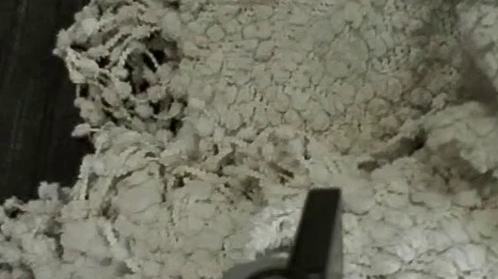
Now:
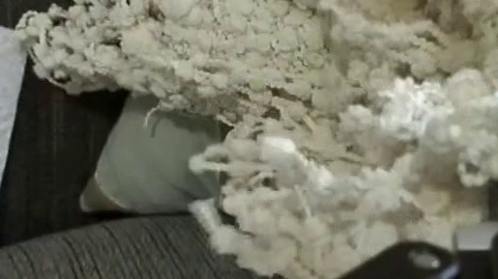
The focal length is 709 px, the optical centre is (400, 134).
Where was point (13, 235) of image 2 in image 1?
out of view
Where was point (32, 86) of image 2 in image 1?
out of view
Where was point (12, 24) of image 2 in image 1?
out of view
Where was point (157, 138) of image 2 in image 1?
out of view
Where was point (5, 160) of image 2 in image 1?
out of view
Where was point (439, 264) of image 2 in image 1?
on the gripper
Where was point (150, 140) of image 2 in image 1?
out of view
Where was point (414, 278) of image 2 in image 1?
on the gripper
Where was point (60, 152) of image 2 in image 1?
out of view
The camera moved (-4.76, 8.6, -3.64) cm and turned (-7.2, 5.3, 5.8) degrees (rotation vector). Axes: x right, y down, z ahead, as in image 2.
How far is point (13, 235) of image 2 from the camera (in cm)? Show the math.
Match in image 1: out of view, so can't triangulate
Depth ≈ 42.0 cm
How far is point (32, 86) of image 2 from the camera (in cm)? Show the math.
Match in image 1: out of view, so can't triangulate
Depth ≈ 41.4 cm
